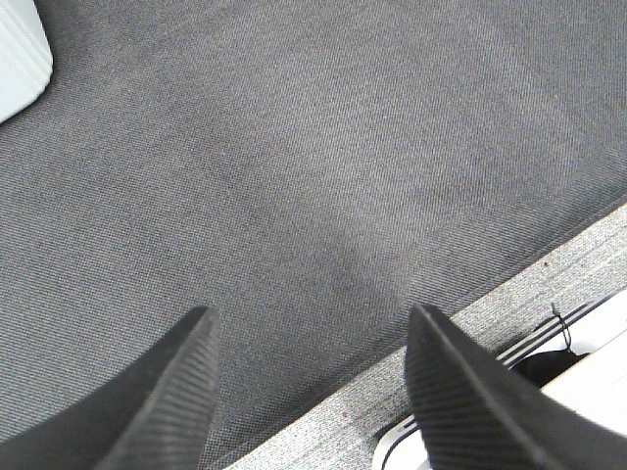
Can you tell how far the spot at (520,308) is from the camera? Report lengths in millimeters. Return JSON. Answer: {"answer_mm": 312}
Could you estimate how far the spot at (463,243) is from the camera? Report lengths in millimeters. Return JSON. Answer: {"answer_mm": 328}
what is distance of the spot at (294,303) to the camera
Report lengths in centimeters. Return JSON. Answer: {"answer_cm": 31.6}
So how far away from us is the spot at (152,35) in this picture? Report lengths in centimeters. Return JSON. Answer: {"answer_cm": 38.1}
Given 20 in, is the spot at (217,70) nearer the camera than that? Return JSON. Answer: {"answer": true}
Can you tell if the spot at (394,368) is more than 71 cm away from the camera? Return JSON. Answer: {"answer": false}
